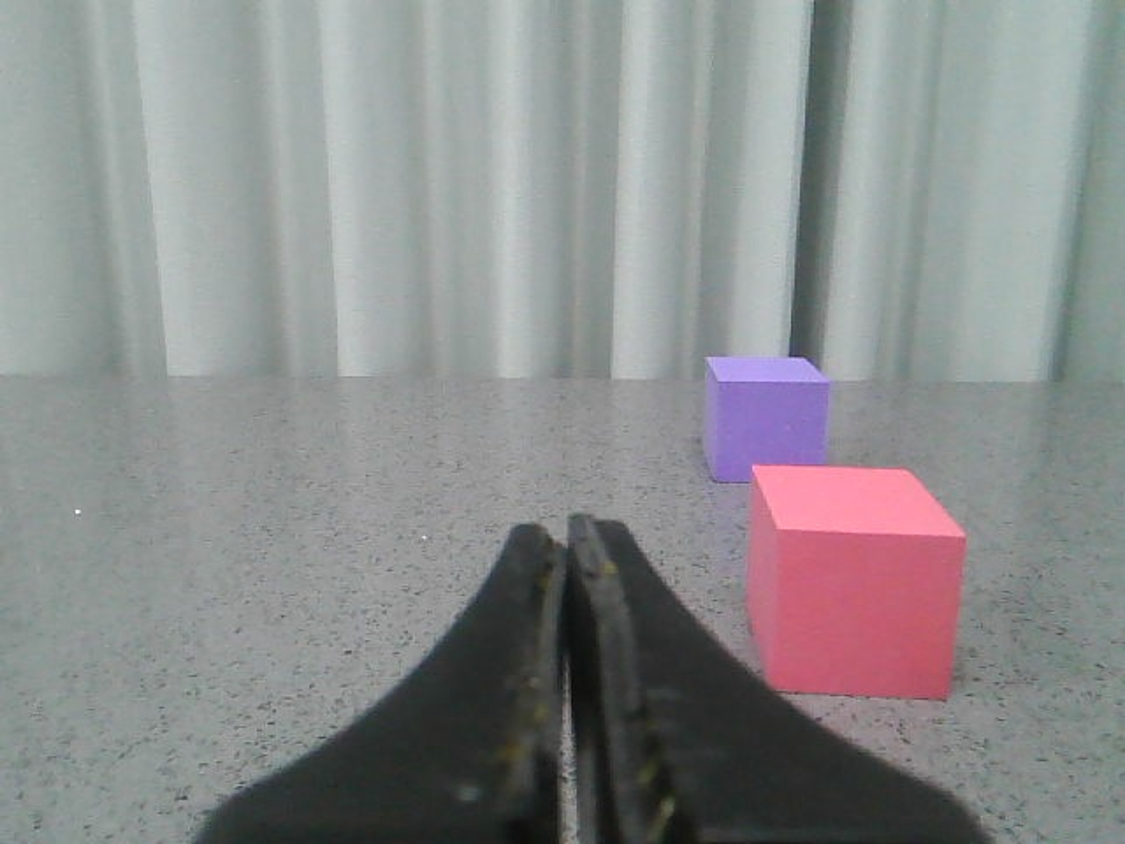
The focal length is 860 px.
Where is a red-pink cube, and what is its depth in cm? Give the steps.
Location: (853, 582)
Edges: (849, 695), (860, 469)
Size in pixels = sqrt((860 - 849)^2 + (695 - 469)^2) = 226 px
Real size ≈ 8.2 cm
Distance from the camera = focal length * real size / size in pixels = 860 * 8.2 / 226 = 31.2 cm
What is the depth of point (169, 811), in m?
0.244
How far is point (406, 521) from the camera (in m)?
0.437
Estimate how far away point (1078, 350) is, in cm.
76.8
